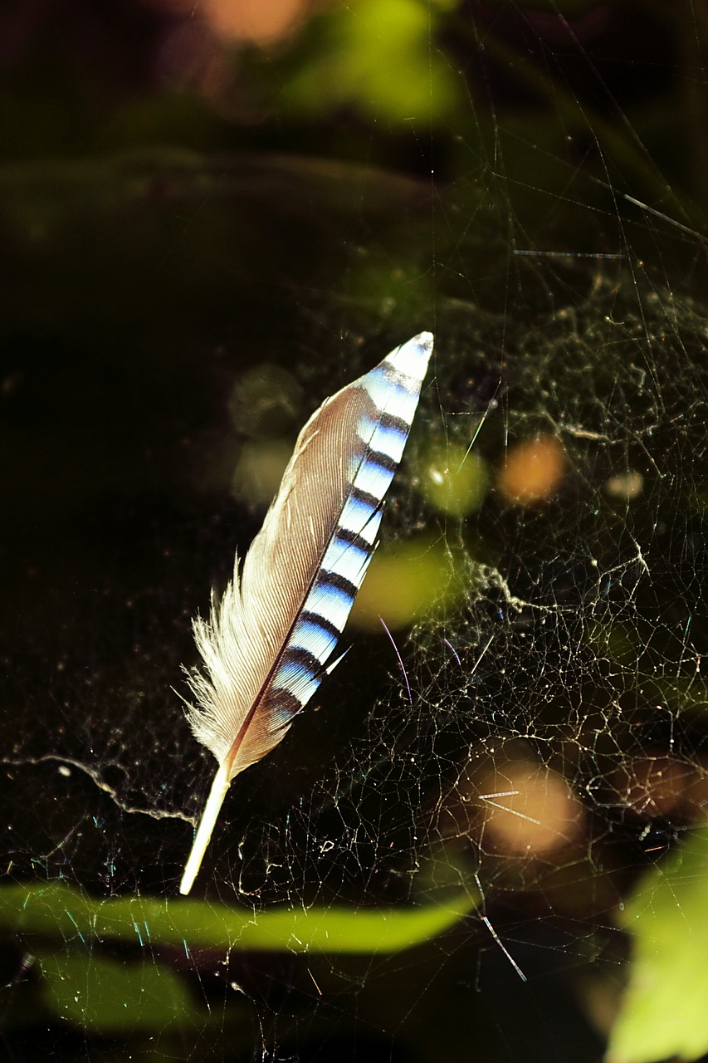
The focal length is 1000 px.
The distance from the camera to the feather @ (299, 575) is 3.5 inches.
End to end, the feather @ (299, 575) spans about 2.1 inches.
